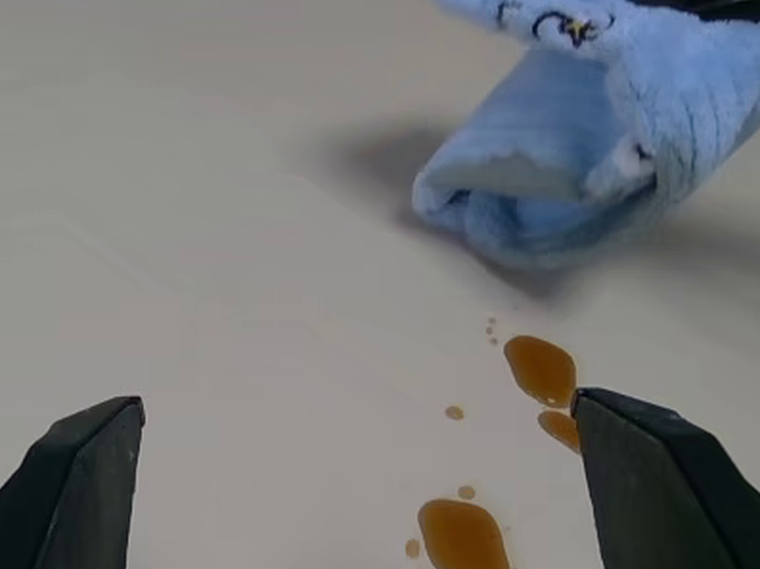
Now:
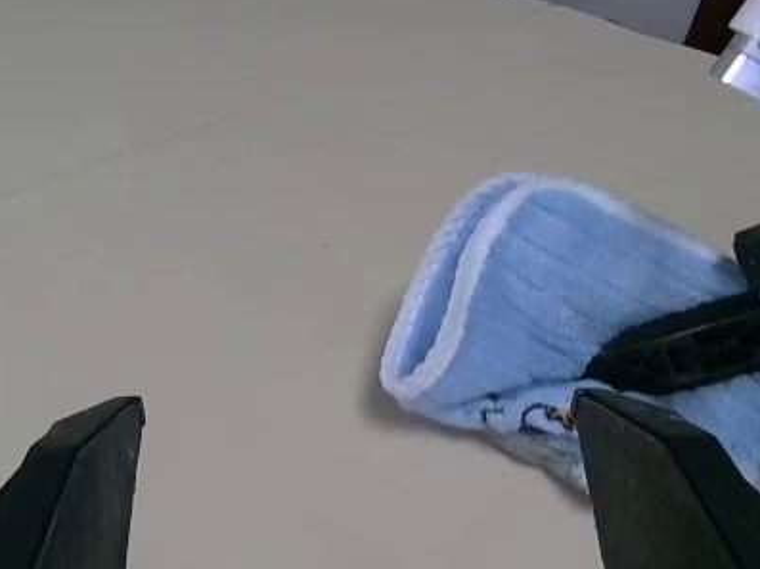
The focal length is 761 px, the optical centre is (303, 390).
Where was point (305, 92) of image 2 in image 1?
[261, 49]
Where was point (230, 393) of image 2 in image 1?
[175, 351]
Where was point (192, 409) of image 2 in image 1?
[133, 364]
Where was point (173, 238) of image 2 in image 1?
[117, 184]
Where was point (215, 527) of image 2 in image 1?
[155, 490]
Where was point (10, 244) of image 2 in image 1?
out of view
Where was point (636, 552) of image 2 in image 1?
on the gripper
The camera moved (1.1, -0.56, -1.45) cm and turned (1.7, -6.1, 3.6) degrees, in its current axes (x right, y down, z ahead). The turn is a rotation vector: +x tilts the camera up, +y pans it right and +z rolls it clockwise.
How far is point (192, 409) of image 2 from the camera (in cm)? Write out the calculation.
In image 1: (133, 364)
Lens distortion: small
Without the rotation = (133, 364) rotated by (-1.7, 6.1, -3.6) degrees = (216, 395)
Disparity in x = 216 - 192 = 24 px
Pixels from centre = 216 - 303 = -87 px
Depth = (focal length · move right - pixels from centre · move ahead) / disparity = (761 · 1.1 - (-87) · (-1.45)) / 24 = (837.1 - 126.15) / 24 = 710.95 / 24 = 29.6 cm
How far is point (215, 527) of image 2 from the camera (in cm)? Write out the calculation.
In image 1: (155, 490)
Lens distortion: small
Without the rotation = (155, 490) rotated by (-1.7, 6.1, -3.6) degrees = (244, 518)
Disparity in x = 244 - 215 = 29 px
Pixels from centre = 244 - 303 = -59 px
Depth = (focal length · move right - pixels from centre · move ahead) / disparity = (761 · 1.1 - (-59) · (-1.45)) / 29 = (837.1 - 85.55) / 29 = 751.55 / 29 = 25.9 cm
